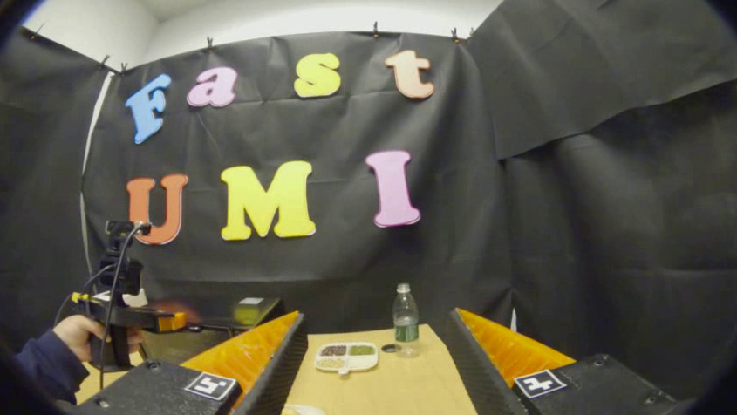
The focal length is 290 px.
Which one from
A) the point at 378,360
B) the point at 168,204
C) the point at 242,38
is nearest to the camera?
the point at 378,360

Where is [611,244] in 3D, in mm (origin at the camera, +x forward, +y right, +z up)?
(530, 643, -113)

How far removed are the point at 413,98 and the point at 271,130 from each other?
0.624 metres

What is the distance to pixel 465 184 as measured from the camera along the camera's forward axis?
41.92 inches

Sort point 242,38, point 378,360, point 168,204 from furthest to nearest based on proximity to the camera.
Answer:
point 242,38 > point 168,204 > point 378,360

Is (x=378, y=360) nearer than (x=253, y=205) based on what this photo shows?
Yes

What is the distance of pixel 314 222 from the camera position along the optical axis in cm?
99.9

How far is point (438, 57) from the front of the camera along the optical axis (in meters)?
1.203

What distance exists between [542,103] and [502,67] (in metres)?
0.345

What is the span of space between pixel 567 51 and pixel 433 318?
1171 mm

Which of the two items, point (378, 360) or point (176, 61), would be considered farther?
point (176, 61)

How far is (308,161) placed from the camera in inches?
41.29

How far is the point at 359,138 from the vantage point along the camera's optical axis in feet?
3.537

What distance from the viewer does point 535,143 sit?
2.734 ft

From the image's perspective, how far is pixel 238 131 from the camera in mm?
1011

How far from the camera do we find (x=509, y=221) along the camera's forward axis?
1020 millimetres

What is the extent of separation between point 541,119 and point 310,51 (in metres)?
1.065

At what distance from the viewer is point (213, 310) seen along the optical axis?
533 mm

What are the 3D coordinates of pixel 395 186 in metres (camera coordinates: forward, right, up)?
(1.036, 0.100, 0.090)

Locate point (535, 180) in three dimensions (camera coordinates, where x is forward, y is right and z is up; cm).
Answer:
(85.5, 58.4, 10.8)

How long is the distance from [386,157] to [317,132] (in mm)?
300

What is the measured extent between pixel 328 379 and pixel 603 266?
78.0 centimetres

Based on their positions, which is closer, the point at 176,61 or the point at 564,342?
the point at 564,342
